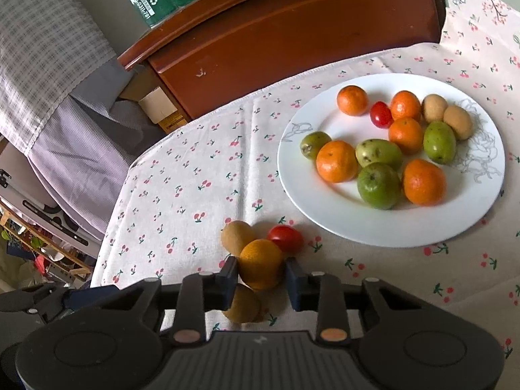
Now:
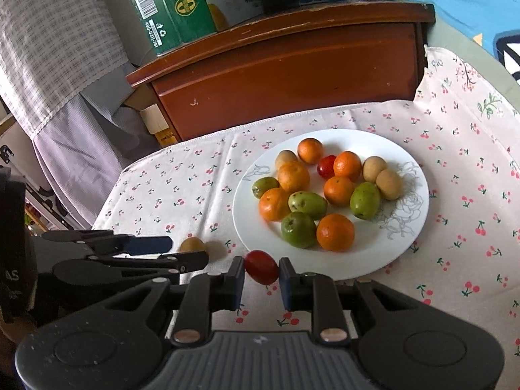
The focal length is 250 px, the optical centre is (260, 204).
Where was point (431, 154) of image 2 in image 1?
[478, 92]
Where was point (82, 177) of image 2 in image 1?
[87, 184]
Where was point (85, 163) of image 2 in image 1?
[88, 169]
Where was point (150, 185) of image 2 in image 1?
[165, 174]
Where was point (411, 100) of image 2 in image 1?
[437, 42]
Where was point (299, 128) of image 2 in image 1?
[327, 82]
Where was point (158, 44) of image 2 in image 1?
[151, 14]
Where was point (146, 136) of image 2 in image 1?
[150, 128]
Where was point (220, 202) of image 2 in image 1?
[258, 174]
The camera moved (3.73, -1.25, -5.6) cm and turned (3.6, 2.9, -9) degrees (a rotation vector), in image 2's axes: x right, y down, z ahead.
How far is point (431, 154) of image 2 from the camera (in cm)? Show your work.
Match in image 1: (478, 92)
Lens distortion: too large to triangulate
Depth ≈ 24.6 cm
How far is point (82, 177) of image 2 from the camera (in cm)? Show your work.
Match in image 1: (87, 184)
Lens distortion: too large to triangulate
Depth ≈ 54.6 cm
